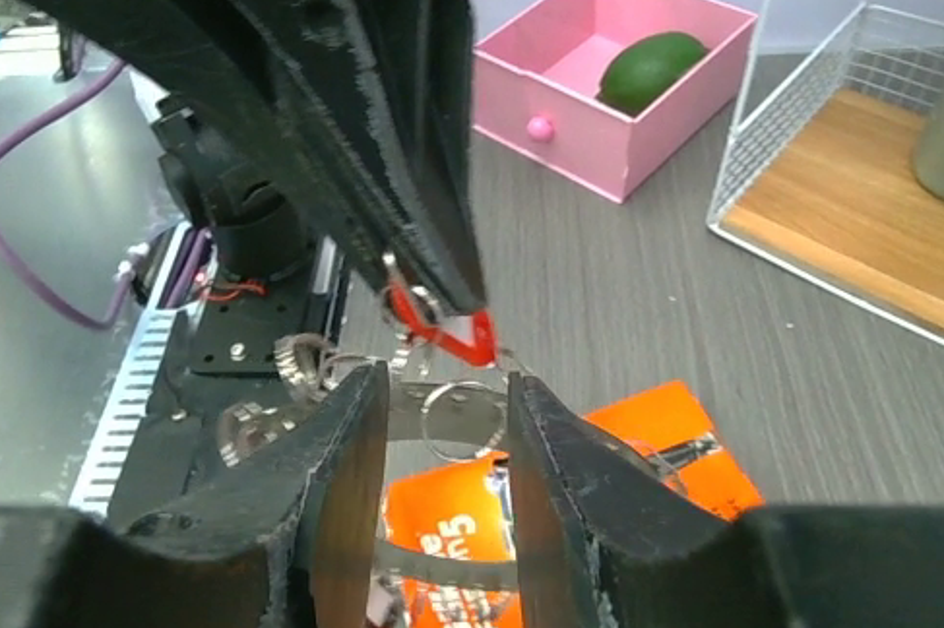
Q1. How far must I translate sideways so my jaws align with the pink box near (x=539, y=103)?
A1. Roughly 0.059 metres right.

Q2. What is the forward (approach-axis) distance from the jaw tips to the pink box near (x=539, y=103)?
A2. 0.369 metres ahead.

